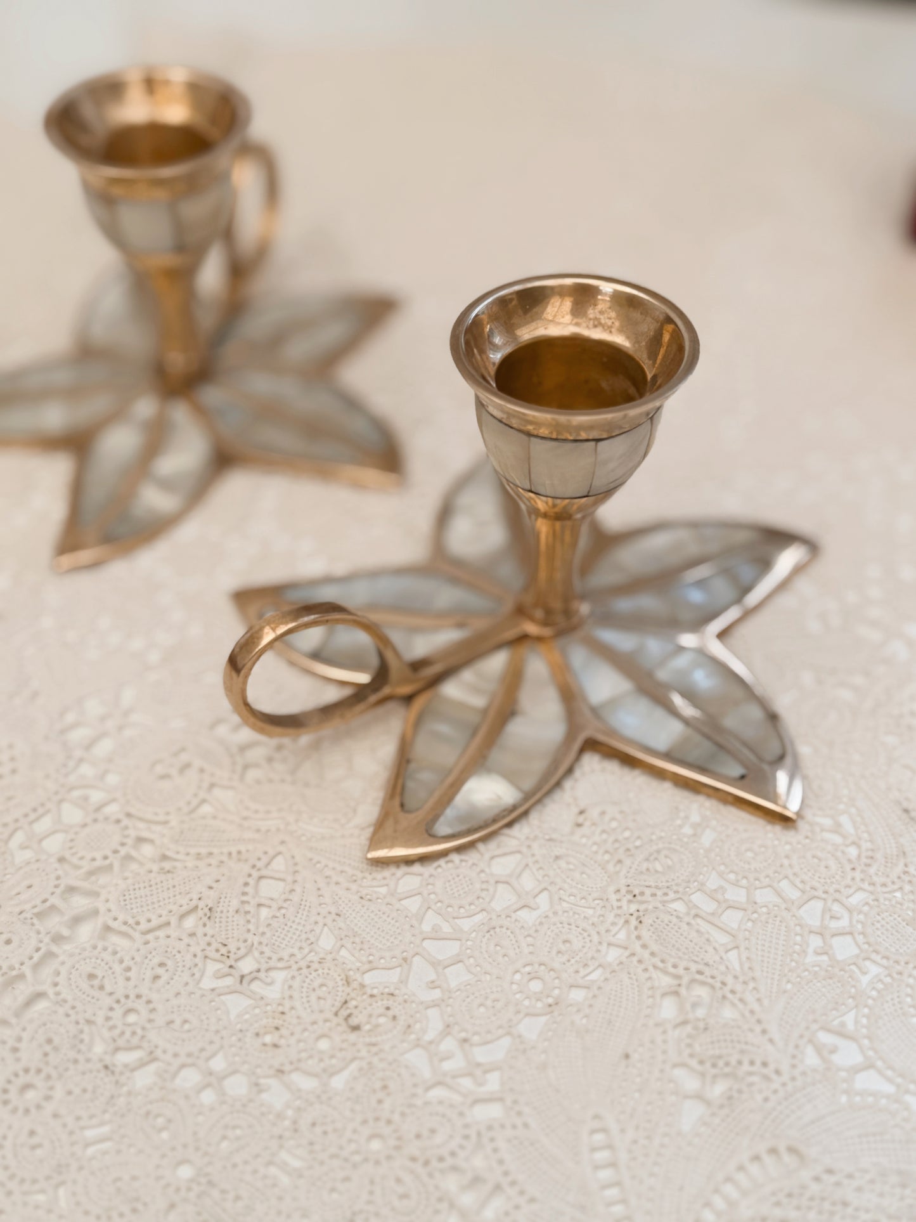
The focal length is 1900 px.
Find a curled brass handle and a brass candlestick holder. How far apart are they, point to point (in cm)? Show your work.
Curled brass handle: pixel (325, 713), depth ≈ 31.7 cm
Brass candlestick holder: pixel (548, 589), depth ≈ 33.1 cm
Gap across the image ≈ 4.3 cm
Depth gap = 33.1 - 31.7 = 1.4 cm
Total distance = √(gap across the image² + depth gap²) = √(4.3² + 1.4²) = 4.5 cm
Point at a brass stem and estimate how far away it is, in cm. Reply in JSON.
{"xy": [176, 320], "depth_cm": 38.1}
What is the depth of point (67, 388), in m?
0.391
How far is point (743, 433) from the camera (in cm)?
38.9
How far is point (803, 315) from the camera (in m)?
0.417
